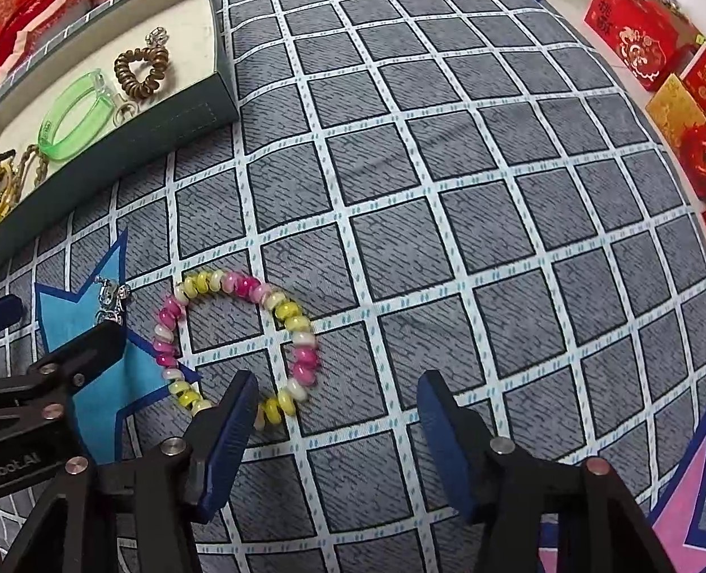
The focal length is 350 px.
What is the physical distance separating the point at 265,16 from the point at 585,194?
0.229 metres

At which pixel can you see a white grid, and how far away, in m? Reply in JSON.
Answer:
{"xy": [459, 177], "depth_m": 0.142}

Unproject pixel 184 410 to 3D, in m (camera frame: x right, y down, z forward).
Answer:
(-0.070, 0.052, 0.127)

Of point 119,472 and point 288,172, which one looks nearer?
point 119,472

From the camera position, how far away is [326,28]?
174 mm

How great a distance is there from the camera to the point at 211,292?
138 millimetres

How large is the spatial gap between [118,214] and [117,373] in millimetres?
83

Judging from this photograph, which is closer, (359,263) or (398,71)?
(359,263)

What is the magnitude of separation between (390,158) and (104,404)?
178 mm

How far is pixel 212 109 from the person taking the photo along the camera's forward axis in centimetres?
14.5

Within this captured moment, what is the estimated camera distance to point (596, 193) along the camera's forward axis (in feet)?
0.449

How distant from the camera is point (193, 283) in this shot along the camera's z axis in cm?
13.3

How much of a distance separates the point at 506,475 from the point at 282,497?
0.091m

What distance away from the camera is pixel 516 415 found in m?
0.118

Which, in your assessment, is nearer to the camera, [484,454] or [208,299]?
[484,454]

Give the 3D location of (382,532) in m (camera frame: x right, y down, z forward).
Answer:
(0.013, 0.095, 0.110)

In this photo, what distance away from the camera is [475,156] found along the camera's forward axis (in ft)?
0.474

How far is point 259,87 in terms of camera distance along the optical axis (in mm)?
162
